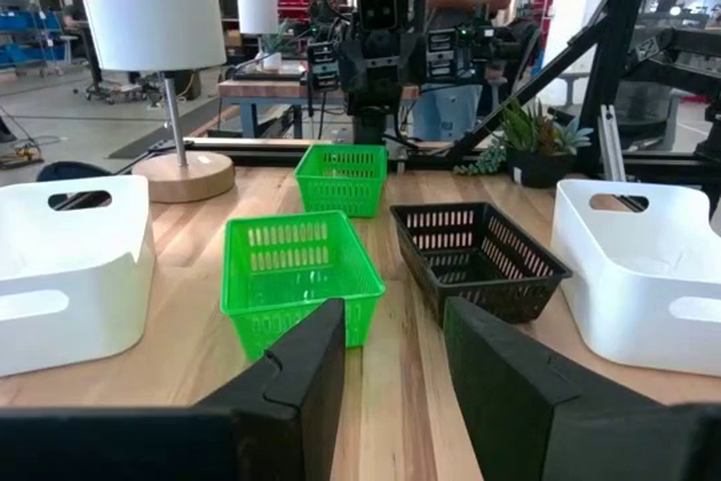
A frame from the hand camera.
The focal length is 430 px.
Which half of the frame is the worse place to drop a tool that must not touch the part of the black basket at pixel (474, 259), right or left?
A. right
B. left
A
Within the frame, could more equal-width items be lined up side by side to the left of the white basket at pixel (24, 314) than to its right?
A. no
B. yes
A
